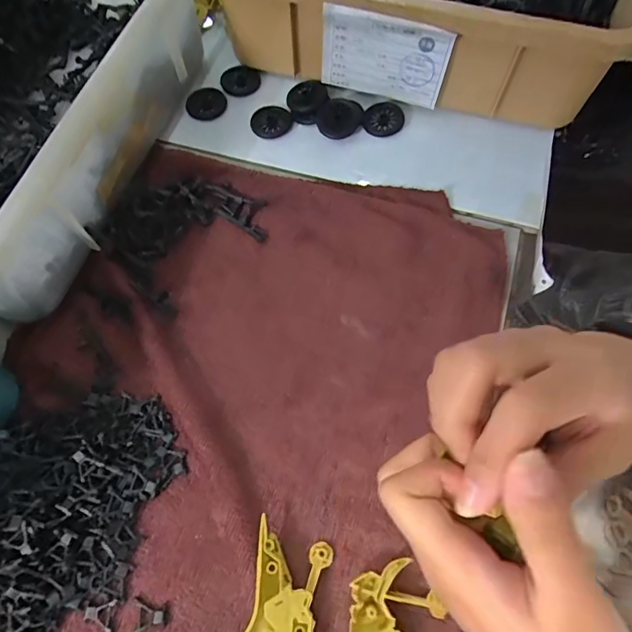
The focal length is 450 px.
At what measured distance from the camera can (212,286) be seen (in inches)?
14.23

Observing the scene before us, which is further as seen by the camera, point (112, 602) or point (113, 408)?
point (113, 408)

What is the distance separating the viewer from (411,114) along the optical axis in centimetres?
42.9

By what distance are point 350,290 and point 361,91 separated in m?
0.204

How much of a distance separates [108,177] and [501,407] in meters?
0.350

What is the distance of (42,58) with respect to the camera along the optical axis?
1.491 ft

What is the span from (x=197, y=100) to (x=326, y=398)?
0.322 meters

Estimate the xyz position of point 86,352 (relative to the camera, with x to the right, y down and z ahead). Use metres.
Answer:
(-0.171, 0.027, 0.336)

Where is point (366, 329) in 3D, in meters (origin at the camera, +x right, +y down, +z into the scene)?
(0.038, 0.010, 0.342)

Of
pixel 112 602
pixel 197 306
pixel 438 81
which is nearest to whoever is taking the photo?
pixel 112 602

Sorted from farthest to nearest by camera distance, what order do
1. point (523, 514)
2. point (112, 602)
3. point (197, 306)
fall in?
point (197, 306)
point (112, 602)
point (523, 514)

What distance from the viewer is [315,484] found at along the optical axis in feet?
0.985

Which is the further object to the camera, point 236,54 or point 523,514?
point 236,54

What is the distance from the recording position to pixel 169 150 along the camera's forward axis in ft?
1.380

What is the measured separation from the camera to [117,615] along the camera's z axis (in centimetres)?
27.4

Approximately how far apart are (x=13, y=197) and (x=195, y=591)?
10.53 inches

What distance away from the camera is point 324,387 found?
1.074 feet

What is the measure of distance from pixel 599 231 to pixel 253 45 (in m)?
0.872

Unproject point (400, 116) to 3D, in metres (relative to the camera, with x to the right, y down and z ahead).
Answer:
(0.080, -0.190, 0.430)

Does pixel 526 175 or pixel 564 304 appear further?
pixel 564 304

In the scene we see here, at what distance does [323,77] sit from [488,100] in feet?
0.545

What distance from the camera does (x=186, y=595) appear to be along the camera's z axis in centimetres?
27.7

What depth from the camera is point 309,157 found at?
1.408ft
